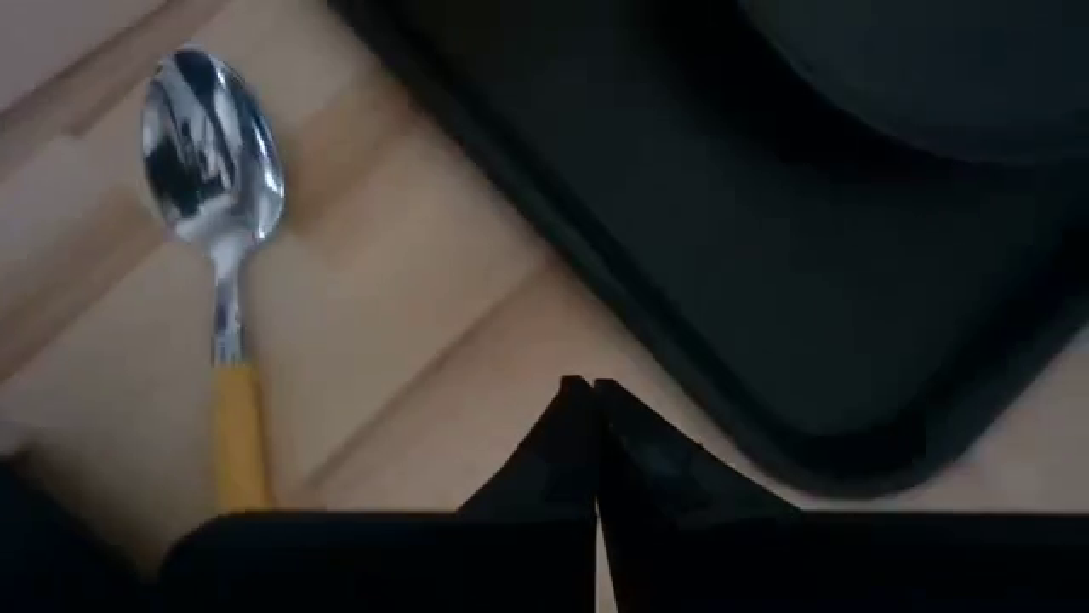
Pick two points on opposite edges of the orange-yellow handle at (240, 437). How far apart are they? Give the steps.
Actual size: about 1.5 cm
Edges: (215, 440), (263, 435)
Apparent size = sqrt((263 - 215)^2 + (440 - 435)^2) = 48 px
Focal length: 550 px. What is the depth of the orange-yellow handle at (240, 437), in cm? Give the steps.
Distance from the camera = focal length * actual size / apparent size = 550 * 1.5 / 48 = 17.2 cm
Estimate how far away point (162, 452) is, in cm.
17.9
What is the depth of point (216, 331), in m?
0.177
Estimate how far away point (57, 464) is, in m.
0.173
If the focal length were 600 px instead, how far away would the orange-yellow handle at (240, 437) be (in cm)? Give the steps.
Distance from the camera = focal length * actual size / apparent size = 600 * 1.5 / 48 = 18.8 cm
